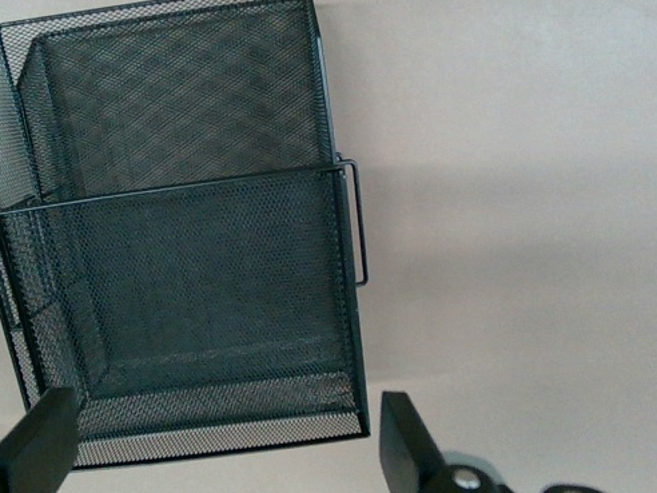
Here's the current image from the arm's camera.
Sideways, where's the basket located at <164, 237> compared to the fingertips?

0.083 m left, approximately.

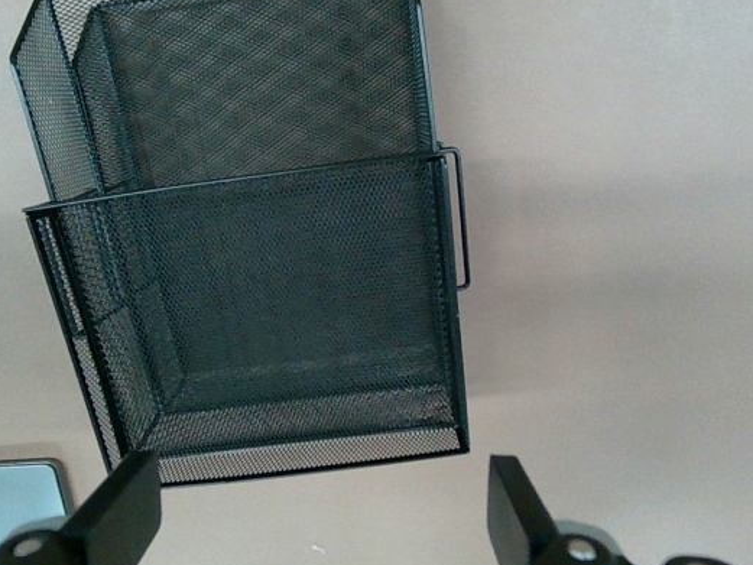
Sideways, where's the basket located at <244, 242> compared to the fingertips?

0.090 m left, approximately.

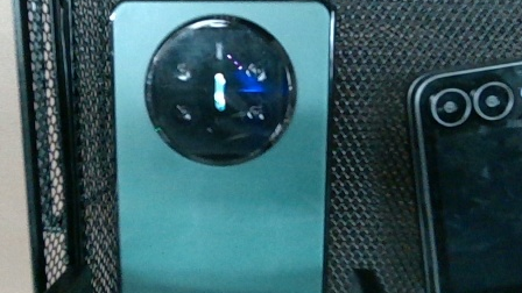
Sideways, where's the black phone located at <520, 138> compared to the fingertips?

0.095 m right, approximately.

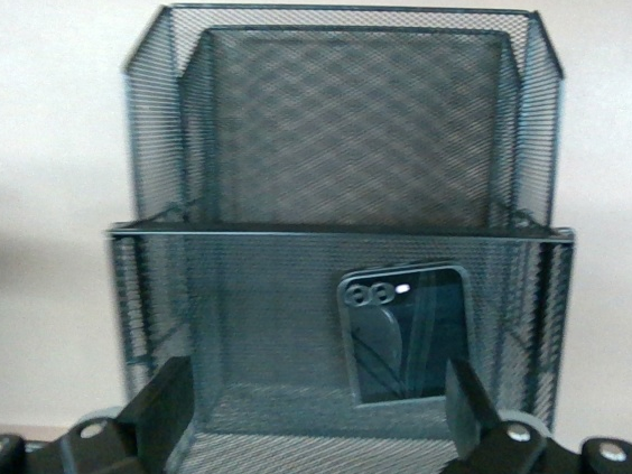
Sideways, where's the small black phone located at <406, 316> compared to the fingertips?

0.042 m right, approximately.

